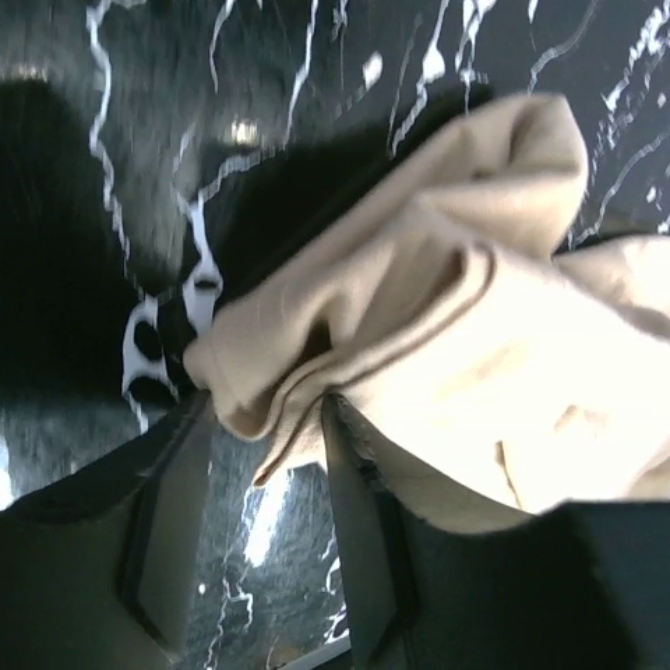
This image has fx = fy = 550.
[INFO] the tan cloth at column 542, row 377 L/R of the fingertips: Right
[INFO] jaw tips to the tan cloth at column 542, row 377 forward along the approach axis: 1.8cm
